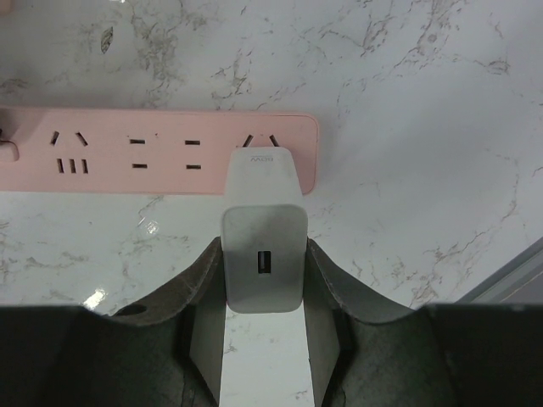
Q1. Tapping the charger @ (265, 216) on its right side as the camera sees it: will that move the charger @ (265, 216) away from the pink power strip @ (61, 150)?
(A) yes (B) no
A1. B

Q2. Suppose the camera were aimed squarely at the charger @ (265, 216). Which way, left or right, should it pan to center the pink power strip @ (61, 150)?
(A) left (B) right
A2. A

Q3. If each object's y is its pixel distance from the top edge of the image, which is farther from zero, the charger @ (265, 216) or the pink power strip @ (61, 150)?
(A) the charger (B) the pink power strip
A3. A

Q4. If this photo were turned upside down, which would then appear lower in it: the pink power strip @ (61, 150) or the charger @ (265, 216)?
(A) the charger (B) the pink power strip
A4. B

